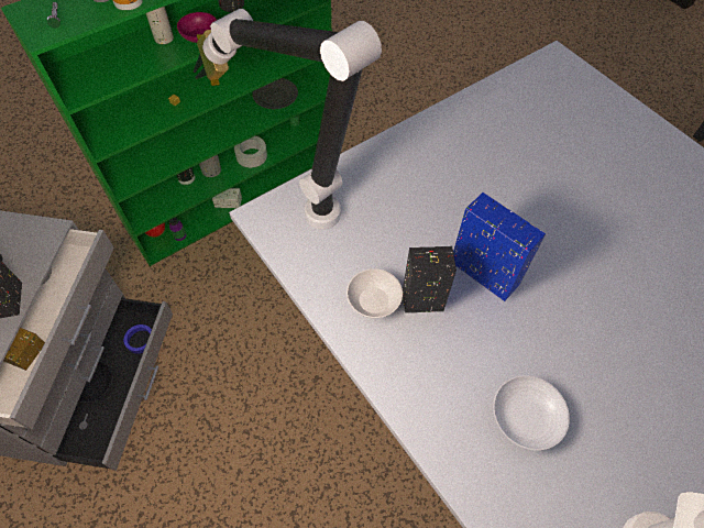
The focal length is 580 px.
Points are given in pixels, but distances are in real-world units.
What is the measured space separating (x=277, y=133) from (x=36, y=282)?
105.8 cm

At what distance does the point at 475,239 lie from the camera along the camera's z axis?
4.057 ft

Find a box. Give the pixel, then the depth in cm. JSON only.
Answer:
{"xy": [495, 245], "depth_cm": 120.2}

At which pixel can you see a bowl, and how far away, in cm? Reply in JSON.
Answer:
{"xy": [374, 293], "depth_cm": 132.1}

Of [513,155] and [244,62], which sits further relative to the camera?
[244,62]

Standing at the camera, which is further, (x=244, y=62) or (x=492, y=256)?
(x=244, y=62)

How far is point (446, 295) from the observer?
123.4 centimetres

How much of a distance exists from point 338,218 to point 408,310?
29.6 centimetres

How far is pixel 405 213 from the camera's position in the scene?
144.5 cm

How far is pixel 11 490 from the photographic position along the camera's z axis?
1746 mm

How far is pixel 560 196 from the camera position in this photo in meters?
1.478

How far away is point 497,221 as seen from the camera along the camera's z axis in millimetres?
1174

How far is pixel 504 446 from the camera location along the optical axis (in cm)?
114.4

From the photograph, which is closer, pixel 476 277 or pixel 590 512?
pixel 590 512

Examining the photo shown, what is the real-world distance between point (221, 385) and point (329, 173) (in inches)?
38.56

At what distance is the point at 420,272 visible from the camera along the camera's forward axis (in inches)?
45.13

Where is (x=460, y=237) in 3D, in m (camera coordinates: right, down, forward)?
(0.241, -0.060, 1.273)

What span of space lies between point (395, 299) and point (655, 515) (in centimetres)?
64.4

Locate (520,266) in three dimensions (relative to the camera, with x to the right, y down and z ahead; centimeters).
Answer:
(35.0, 0.6, 118.6)
